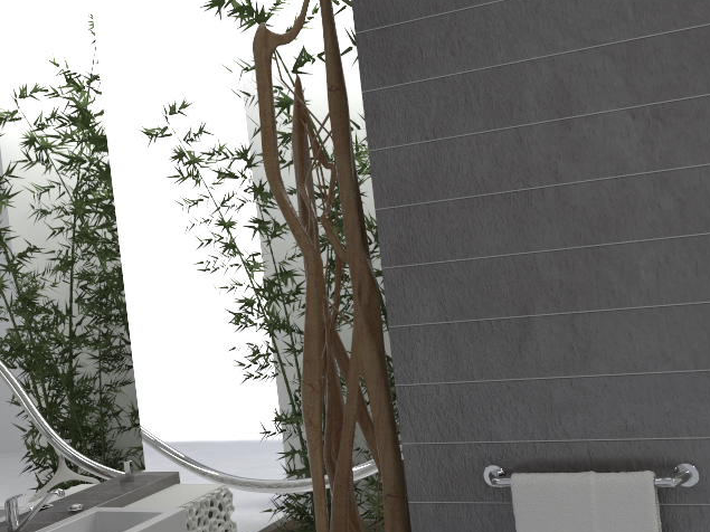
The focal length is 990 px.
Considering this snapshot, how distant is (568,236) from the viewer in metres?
2.07

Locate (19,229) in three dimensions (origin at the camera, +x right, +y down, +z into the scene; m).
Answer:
(-1.18, -0.13, 3.46)

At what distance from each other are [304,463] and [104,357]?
2.89 m

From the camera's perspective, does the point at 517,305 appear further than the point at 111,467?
No

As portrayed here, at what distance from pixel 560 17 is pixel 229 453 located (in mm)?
8169

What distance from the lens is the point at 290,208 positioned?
2.39 m

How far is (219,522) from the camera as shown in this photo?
12.3 ft

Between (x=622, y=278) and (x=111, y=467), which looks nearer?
(x=622, y=278)

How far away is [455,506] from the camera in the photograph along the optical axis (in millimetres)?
2202

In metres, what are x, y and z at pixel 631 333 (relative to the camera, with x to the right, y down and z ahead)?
(0.56, 0.14, 2.03)

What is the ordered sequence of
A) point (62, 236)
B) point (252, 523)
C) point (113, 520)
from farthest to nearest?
point (252, 523)
point (62, 236)
point (113, 520)

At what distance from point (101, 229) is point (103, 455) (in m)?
0.87

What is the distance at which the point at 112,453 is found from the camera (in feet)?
12.5

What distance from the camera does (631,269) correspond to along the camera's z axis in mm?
2019

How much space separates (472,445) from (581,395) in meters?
0.27

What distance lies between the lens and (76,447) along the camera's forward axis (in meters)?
3.62

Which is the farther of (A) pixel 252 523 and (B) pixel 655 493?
(A) pixel 252 523

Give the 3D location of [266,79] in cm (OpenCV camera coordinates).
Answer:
(-21, -45, 239)

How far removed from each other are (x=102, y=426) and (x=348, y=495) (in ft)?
5.27

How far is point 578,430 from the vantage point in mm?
2079

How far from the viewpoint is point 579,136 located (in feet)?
6.71

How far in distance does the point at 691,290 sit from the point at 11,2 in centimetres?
266

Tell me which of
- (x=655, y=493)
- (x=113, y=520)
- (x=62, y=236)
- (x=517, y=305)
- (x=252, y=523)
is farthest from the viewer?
(x=252, y=523)
